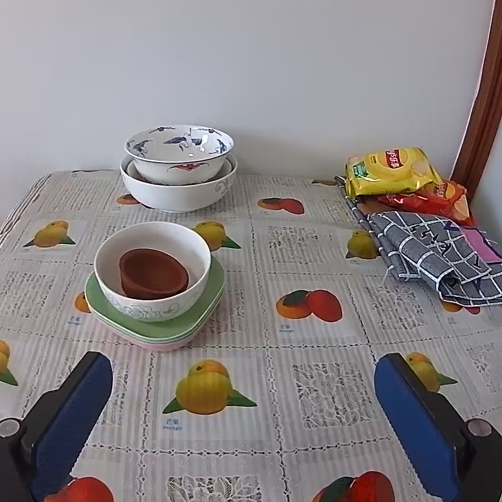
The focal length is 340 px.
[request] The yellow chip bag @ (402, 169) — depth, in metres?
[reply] 0.580 metres
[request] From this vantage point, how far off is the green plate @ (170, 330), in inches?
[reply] 12.8 inches
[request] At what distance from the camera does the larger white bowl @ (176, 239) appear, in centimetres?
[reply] 38.2 centimetres
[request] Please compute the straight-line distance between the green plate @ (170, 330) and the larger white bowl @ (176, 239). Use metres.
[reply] 0.108 metres
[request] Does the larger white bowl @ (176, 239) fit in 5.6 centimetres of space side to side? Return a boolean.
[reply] false
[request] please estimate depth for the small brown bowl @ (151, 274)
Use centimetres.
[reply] 34.7 centimetres
